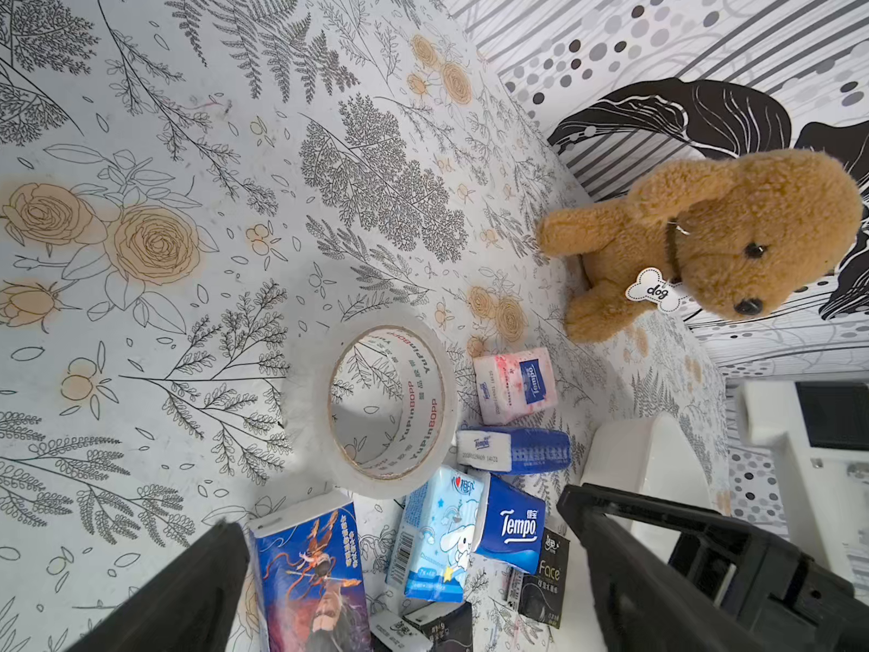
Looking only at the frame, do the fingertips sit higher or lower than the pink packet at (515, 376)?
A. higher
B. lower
B.
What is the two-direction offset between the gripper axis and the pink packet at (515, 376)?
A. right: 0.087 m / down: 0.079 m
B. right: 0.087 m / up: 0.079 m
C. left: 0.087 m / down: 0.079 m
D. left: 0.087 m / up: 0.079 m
A.
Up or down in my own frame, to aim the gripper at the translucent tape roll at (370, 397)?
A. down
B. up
A.
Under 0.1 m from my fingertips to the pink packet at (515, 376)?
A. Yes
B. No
B.
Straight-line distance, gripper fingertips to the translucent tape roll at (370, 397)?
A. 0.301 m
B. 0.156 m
B.
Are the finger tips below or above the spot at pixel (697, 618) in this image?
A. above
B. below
A.
